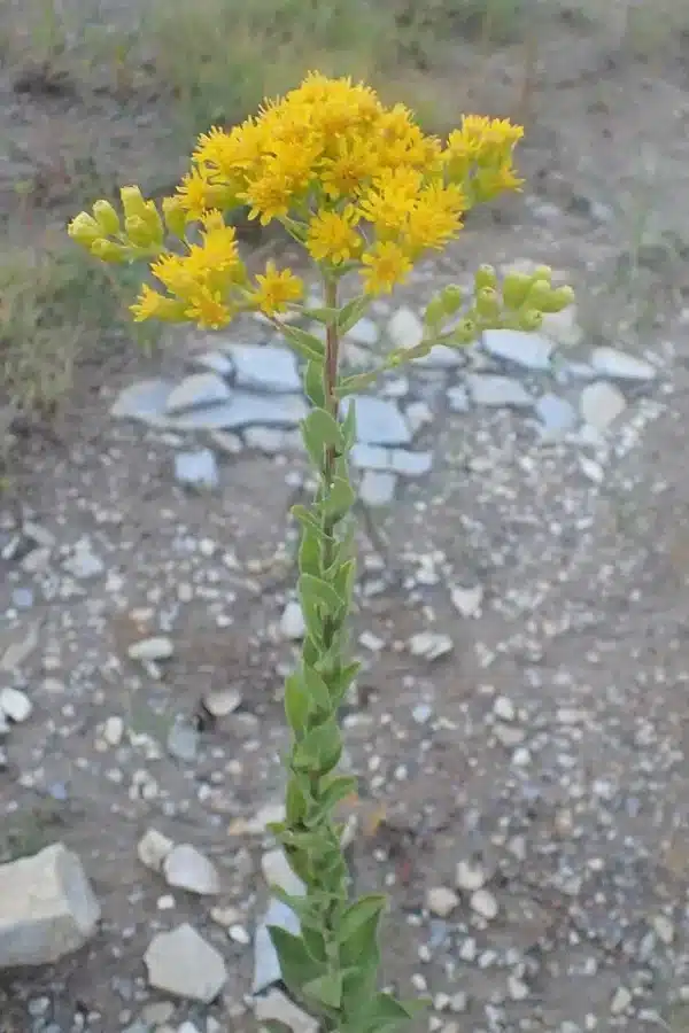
Which of the yellow flower cluster or the green leaf at column 293, row 958 is the shorter distance from the camera?
[A] the green leaf [B] the yellow flower cluster
Answer: [B]
Estimate, in the real 3D scene, the distance from the green leaf at column 293, row 958 to the yellow flower cluster at column 315, row 196.
[A] 421 mm [B] 213 mm [C] 834 mm
Answer: [B]
